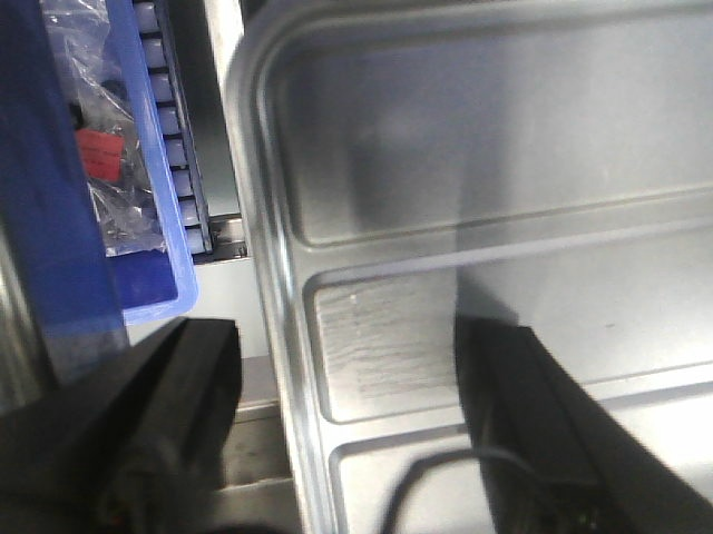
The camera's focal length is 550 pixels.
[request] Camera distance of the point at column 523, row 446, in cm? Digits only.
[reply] 8.0
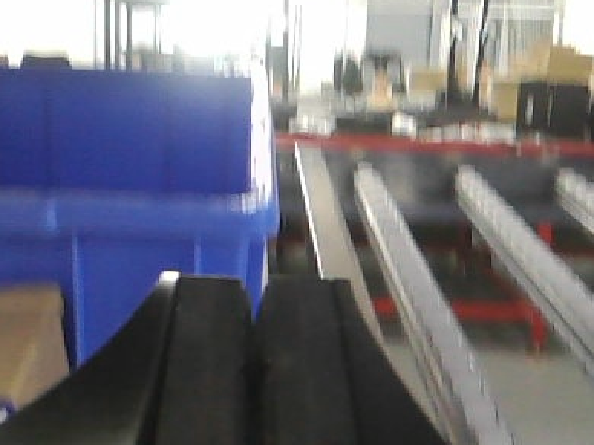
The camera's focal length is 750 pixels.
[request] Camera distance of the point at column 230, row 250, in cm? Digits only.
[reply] 39.9
